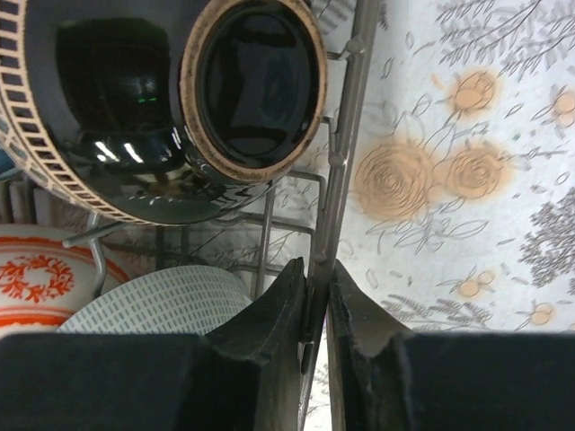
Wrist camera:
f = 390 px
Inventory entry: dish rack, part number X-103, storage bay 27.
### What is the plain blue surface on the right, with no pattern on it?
It's white with a floral pattern, not plain blue.

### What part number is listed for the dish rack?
X-103

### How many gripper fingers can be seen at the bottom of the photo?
Two

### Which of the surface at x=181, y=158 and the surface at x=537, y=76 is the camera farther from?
The surface at x=537, y=76

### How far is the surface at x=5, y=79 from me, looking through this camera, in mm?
107 mm

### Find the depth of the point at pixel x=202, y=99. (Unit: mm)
116 mm

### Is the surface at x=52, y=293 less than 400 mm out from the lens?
Yes

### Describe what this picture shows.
A black gripper is at the metal bar of a wire rack holding dishes, including a glossy dark piece with a brown rim, on a white surface with a floral pattern.

